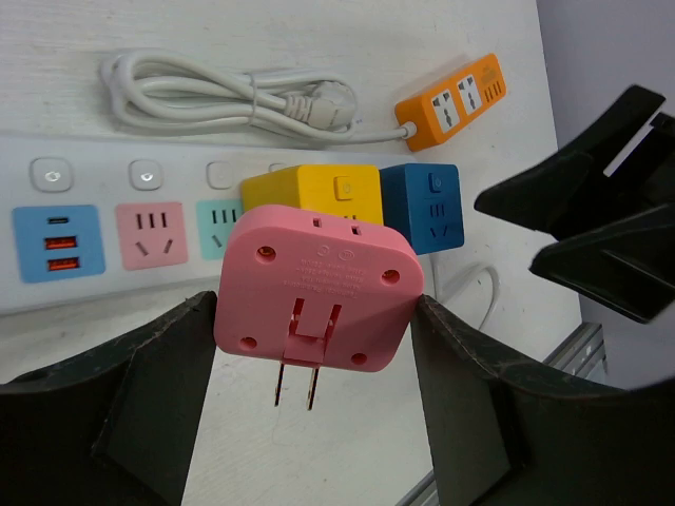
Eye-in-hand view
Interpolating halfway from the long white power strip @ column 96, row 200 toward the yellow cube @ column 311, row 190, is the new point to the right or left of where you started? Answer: Right
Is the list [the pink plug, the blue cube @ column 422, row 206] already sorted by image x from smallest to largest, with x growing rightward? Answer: Yes
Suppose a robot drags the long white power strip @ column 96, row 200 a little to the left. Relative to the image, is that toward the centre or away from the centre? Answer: Away from the centre
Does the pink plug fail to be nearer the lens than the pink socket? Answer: No
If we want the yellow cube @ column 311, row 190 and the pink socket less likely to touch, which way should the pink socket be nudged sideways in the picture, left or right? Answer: Left
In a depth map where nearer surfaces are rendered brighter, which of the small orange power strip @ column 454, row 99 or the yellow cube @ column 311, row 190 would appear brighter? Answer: The yellow cube
